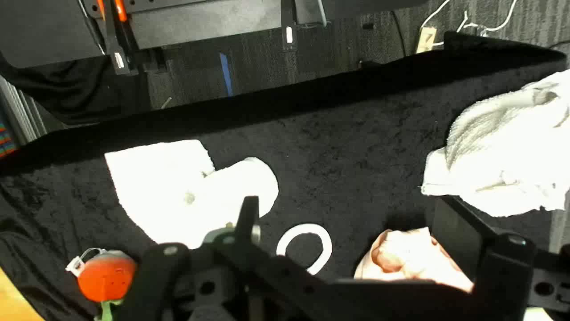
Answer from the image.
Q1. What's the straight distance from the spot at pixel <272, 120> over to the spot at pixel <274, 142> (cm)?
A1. It's about 3.3 centimetres.

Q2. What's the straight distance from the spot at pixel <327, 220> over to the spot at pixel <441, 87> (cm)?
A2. Around 25.1 centimetres.

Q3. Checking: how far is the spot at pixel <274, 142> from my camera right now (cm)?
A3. Approximately 46.8 centimetres.

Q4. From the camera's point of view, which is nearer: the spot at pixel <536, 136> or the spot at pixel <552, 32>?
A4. The spot at pixel <536, 136>, by the look of it.

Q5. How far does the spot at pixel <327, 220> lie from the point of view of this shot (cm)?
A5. Roughly 51.8 centimetres from the viewpoint.

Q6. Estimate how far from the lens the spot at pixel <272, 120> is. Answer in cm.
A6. The spot at pixel <272, 120> sits about 45.7 centimetres away.

